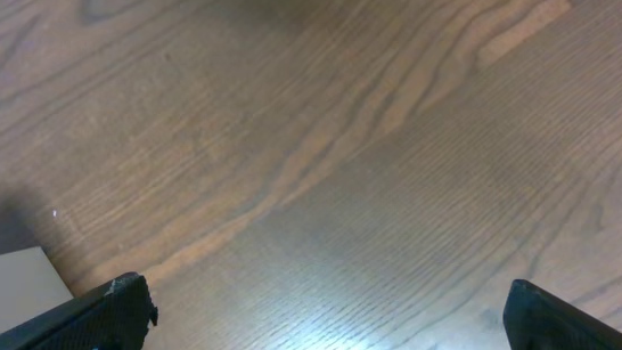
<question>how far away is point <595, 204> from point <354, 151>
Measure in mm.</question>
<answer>approx. 223 millimeters</answer>
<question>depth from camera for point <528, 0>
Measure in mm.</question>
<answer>approx. 329 millimeters</answer>
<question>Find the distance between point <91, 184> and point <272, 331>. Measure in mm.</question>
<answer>approx. 220 millimeters</answer>
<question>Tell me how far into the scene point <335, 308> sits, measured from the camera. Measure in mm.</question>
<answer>approx. 339 millimeters</answer>
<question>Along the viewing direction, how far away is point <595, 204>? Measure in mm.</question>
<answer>approx. 323 millimeters</answer>
